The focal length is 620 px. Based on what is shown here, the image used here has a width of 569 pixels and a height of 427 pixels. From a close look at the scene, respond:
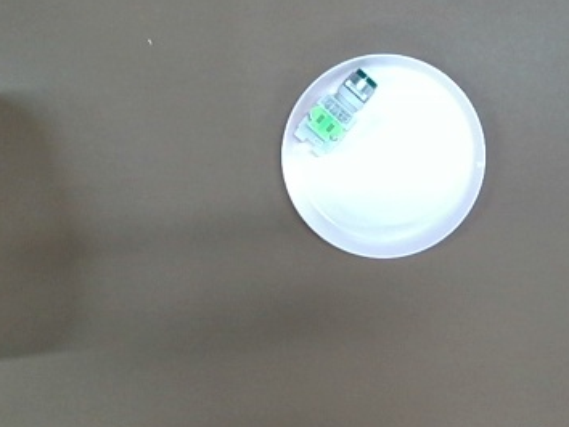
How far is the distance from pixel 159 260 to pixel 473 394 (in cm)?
33.2

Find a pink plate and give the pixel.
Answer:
(410, 175)

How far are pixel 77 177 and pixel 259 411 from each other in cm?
28.9

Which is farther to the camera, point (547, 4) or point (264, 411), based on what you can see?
point (264, 411)

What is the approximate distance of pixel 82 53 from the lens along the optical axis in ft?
2.00

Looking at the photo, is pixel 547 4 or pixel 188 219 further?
pixel 188 219

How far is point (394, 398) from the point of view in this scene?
0.60 meters

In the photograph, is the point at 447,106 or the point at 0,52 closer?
the point at 447,106

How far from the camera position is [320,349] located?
0.61 metres

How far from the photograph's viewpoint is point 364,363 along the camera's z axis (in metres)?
0.60

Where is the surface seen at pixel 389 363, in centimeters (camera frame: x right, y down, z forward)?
(10.3, 14.7, 59.9)

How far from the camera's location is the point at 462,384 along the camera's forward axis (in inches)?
23.22

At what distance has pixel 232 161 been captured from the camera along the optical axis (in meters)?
0.60

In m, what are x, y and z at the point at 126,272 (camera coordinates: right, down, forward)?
(-0.151, 0.057, 0.631)

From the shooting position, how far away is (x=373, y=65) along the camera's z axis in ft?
1.82

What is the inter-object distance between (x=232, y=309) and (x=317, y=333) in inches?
3.39

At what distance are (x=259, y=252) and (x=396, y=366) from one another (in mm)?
173

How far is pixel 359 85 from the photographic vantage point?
0.54 meters
